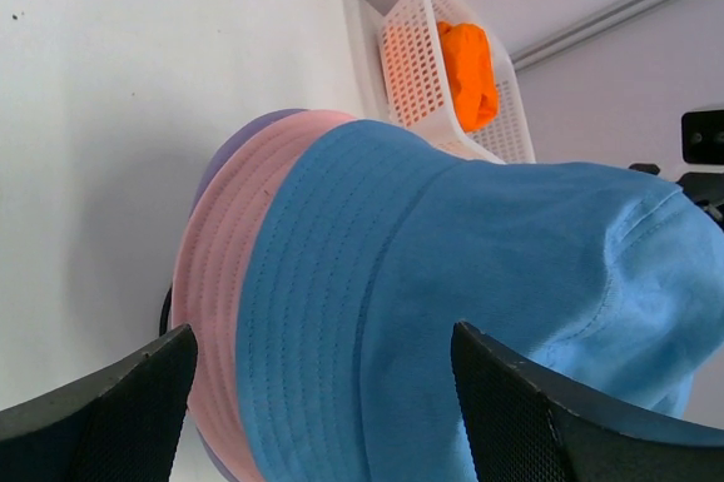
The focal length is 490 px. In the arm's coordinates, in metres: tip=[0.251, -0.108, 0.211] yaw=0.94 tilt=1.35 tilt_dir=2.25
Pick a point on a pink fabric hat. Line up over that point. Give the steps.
Pink fabric hat: pixel (227, 218)
Where the gripper would land: (52, 391)
Error right in the image ≈ 0.007 m
Error up in the image ≈ 0.063 m
Image right, in the arm's axes = (cos(yaw), sin(yaw)) = (cos(0.94), sin(0.94)) = (0.590, 0.808)
Image up, in the arm's axes = (-sin(yaw), cos(yaw)) = (-0.808, 0.590)
Move = error right * image right + error up * image up = 0.007 * (0.590, 0.808) + 0.063 * (-0.808, 0.590) = (-0.047, 0.043) m
Target = tip + move = (0.251, -0.108) + (-0.047, 0.043) = (0.204, -0.065) m
Length of the move = sqrt((-0.047)^2 + 0.043^2) = 0.064 m
Lined up already (within 0.02 m)? 0.064 >= 0.02, so no
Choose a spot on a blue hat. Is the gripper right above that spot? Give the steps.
Blue hat: pixel (586, 264)
Where the gripper would land: (52, 391)
Error right in the image ≈ 0.062 m
Error up in the image ≈ 0.024 m
Image right, in the arm's axes = (cos(yaw), sin(yaw)) = (cos(0.94), sin(0.94)) = (0.590, 0.808)
Image up, in the arm's axes = (-sin(yaw), cos(yaw)) = (-0.808, 0.590)
Move = error right * image right + error up * image up = 0.062 * (0.590, 0.808) + 0.024 * (-0.808, 0.590) = (0.017, 0.064) m
Target = tip + move = (0.251, -0.108) + (0.017, 0.064) = (0.268, -0.044) m
Length of the move = sqrt(0.017^2 + 0.064^2) = 0.066 m
Lined up (within 0.02 m)? 0.066 >= 0.02, so no
